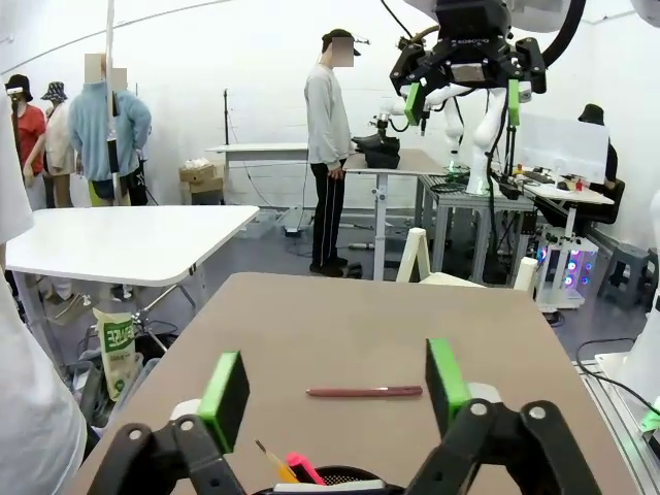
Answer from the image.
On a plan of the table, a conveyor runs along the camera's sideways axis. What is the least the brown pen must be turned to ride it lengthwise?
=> 1°.
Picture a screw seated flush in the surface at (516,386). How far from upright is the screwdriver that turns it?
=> 0°.
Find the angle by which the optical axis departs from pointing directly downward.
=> 68°.
